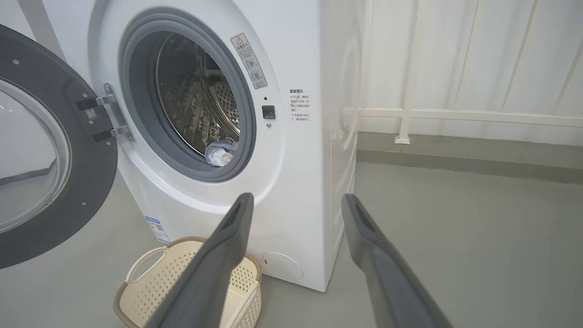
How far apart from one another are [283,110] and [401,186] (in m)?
0.820

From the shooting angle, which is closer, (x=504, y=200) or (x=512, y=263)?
(x=512, y=263)

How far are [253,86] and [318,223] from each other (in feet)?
0.912

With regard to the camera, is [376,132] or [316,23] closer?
[316,23]

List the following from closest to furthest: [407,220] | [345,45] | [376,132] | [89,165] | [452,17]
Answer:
1. [345,45]
2. [89,165]
3. [407,220]
4. [452,17]
5. [376,132]

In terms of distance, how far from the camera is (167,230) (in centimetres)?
72.3

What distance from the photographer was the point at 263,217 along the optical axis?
0.502m

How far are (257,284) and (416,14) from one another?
1.255 meters

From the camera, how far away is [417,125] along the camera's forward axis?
125.4 cm

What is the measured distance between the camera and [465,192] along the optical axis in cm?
91.1

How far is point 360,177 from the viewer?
3.566 feet

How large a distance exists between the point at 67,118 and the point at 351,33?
624mm

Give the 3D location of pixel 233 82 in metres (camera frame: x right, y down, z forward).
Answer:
(-0.094, -0.169, 0.382)

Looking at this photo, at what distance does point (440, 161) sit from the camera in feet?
3.480

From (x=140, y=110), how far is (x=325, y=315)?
2.177 feet

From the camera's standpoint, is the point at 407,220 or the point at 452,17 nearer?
the point at 407,220

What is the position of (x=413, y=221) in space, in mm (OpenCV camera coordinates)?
(445, 143, 794)

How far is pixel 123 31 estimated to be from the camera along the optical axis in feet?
1.385

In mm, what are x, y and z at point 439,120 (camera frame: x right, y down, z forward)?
(816, -333, 1198)

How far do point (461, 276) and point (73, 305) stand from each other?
1.087 metres

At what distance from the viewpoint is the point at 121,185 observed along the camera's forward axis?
119.4 cm

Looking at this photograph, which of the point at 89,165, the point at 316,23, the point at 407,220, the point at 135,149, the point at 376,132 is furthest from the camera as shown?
the point at 376,132

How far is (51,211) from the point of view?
0.467 meters
